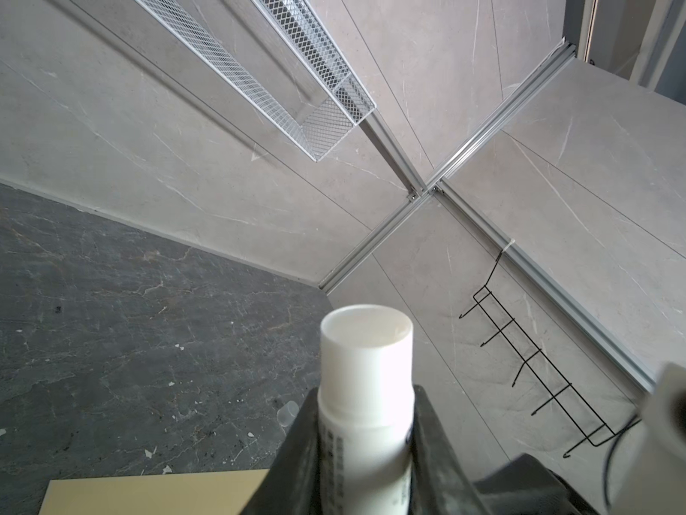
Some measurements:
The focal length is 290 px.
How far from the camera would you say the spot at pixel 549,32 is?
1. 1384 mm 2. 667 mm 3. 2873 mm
2
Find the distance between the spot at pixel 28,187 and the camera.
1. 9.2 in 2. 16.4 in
2
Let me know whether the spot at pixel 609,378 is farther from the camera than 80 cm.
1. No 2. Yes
1
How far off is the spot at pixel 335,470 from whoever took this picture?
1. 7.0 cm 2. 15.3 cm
1
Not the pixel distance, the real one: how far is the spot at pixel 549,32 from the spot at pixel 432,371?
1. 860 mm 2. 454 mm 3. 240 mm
1
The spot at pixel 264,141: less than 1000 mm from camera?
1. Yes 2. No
1
